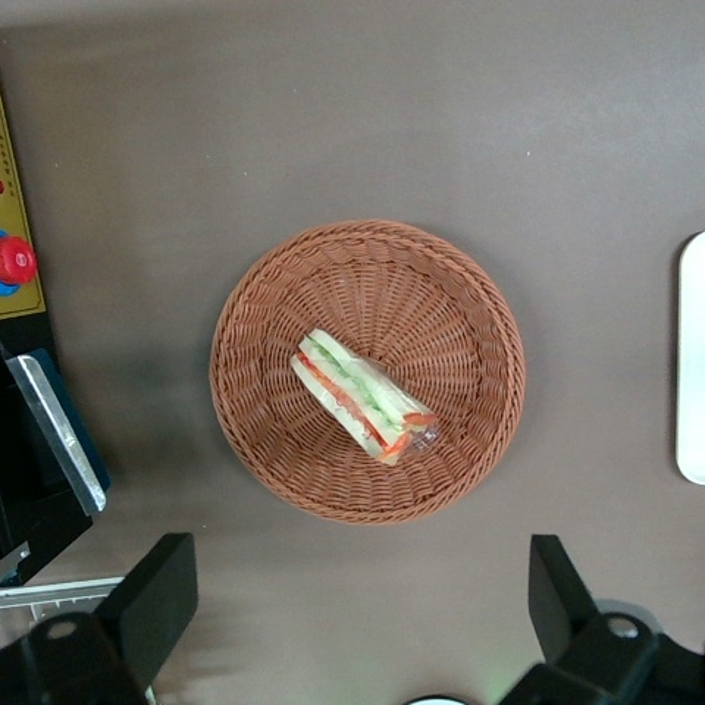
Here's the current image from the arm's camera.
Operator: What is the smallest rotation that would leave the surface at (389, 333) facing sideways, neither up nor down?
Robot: 89°.
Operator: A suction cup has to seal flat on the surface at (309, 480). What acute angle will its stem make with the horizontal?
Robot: 36°.
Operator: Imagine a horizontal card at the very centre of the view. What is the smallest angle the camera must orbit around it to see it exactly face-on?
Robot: 15°.
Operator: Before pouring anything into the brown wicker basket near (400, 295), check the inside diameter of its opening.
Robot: 27.4 cm.
